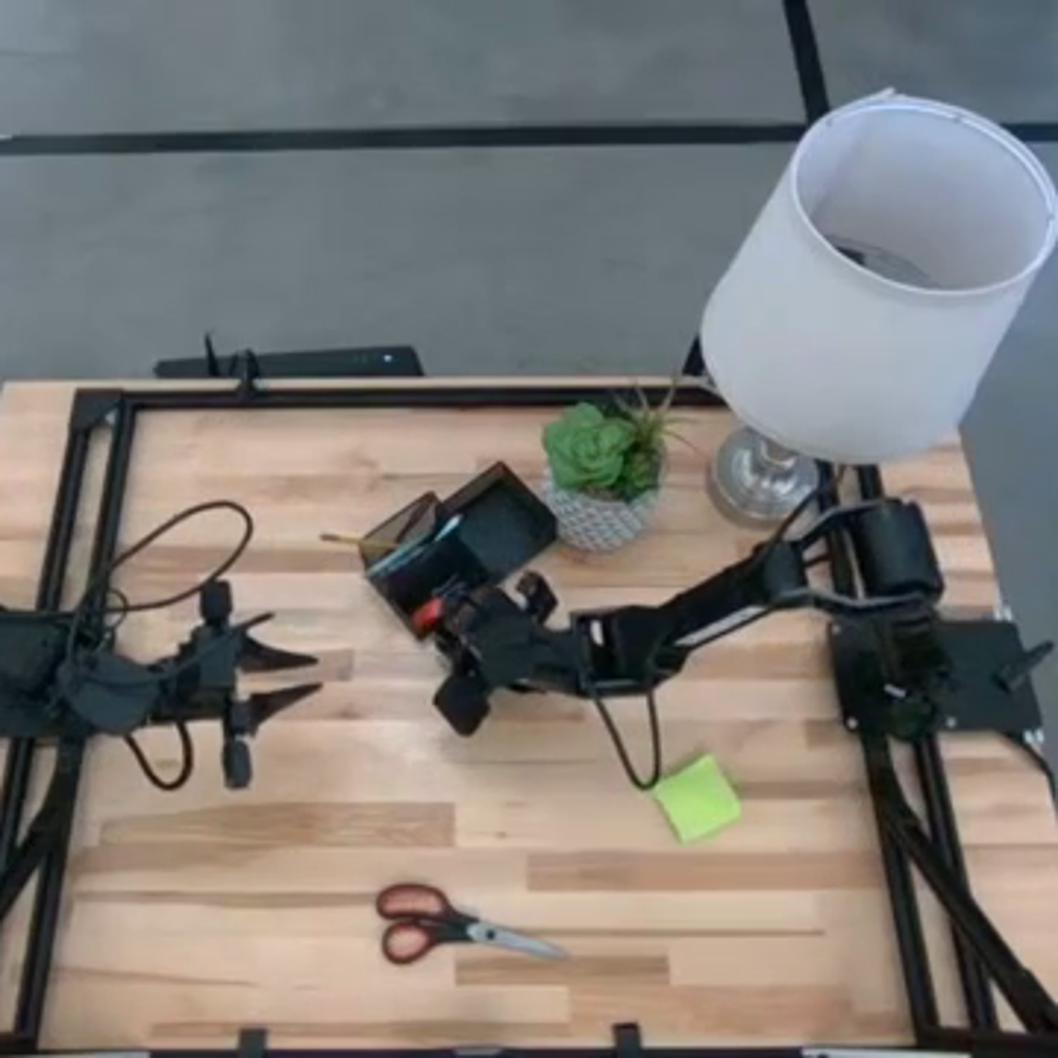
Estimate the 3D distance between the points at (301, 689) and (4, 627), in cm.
25.7
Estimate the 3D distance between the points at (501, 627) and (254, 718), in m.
0.23
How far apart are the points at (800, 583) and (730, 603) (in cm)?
6.2
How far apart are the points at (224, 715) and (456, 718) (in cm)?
23.0
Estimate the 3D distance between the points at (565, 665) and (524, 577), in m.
0.16
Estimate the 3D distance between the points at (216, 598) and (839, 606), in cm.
53.2
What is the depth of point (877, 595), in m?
0.70
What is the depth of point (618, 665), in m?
0.85
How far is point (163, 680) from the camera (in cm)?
81.7
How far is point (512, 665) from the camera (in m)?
0.84
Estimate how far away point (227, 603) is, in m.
0.86
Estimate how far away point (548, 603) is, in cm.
101.3
